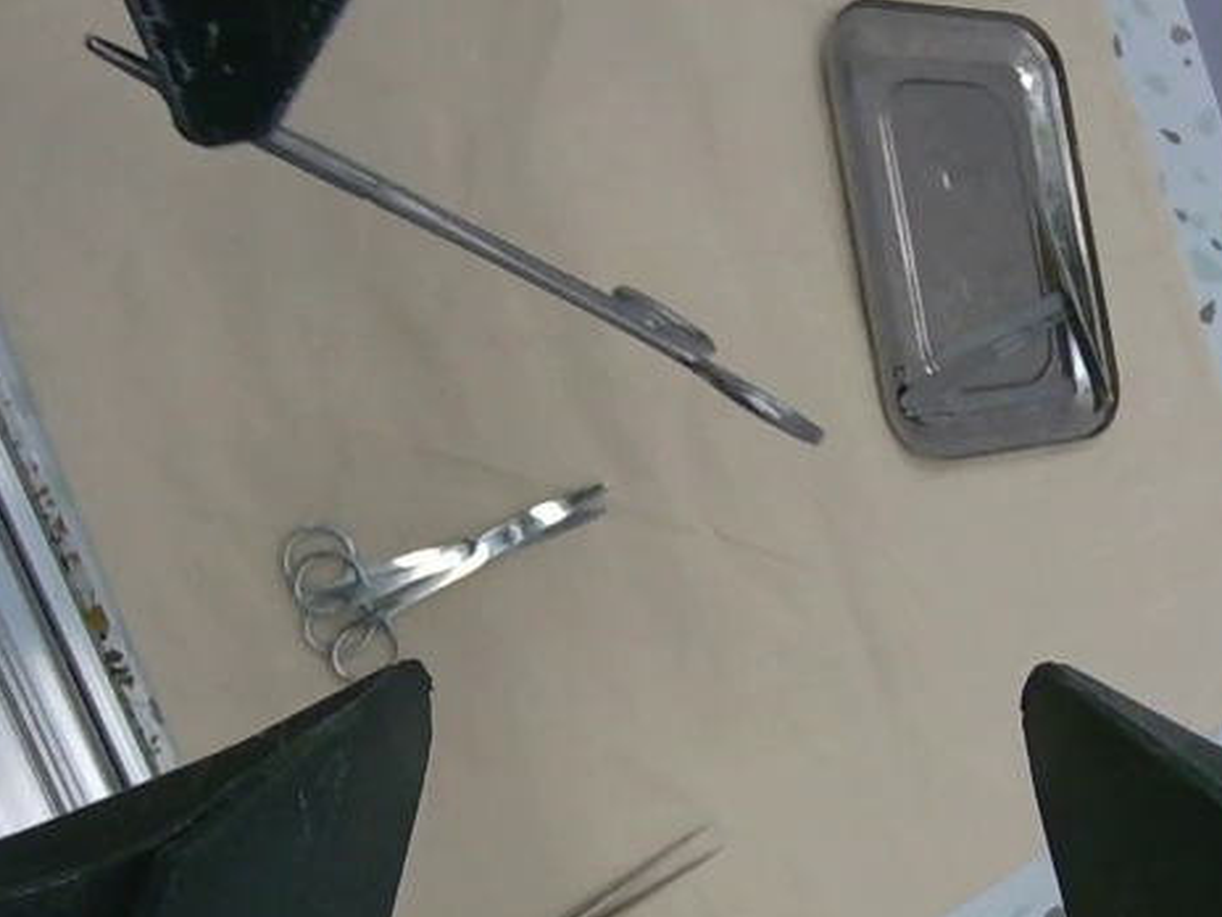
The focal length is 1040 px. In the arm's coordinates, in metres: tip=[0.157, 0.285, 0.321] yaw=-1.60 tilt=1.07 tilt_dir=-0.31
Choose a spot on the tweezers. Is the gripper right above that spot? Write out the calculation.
Tweezers: pixel (636, 886)
Spot straight below the gripper: (396, 692)
Offset right in the image ~ 0.107 m
Offset up in the image ~ -0.085 m
Image right, in the arm's axes = (cos(yaw), sin(yaw)) = (cos(-1.60), sin(-1.60)) = (-0.029, -1.000)
Image up, in the arm's axes = (-sin(yaw), cos(yaw)) = (1.000, -0.029)
Move = offset right * image right + offset up * image up = 0.107 * (-0.029, -1.000) + (-0.085) * (1.000, -0.029) = (-0.088, -0.105) m
New position = tip + move = (0.157, 0.285) + (-0.088, -0.105) = (0.069, 0.180) m
Distance to move = sqrt((-0.088)**2 + (-0.105)**2) = 0.137 m
Lined up (within 0.02 m)? 0.137 >= 0.02, so no
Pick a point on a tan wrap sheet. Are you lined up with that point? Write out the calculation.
Tan wrap sheet: pixel (780, 652)
Spot straight below the gripper: (396, 692)
Offset right in the image ~ 0.178 m
Offset up in the image ~ 0.019 m
Image right, in the arm's axes = (cos(yaw), sin(yaw)) = (cos(-1.60), sin(-1.60)) = (-0.029, -1.000)
Image up, in the arm's axes = (-sin(yaw), cos(yaw)) = (1.000, -0.029)
Move = offset right * image right + offset up * image up = 0.178 * (-0.029, -1.000) + 0.019 * (1.000, -0.029) = (0.014, -0.179) m
New position = tip + move = (0.157, 0.285) + (0.014, -0.179) = (0.171, 0.106) m
Distance to move = sqrt(0.014**2 + (-0.179)**2) = 0.180 m
Lined up (within 0.02 m)? 0.180 >= 0.02, so no
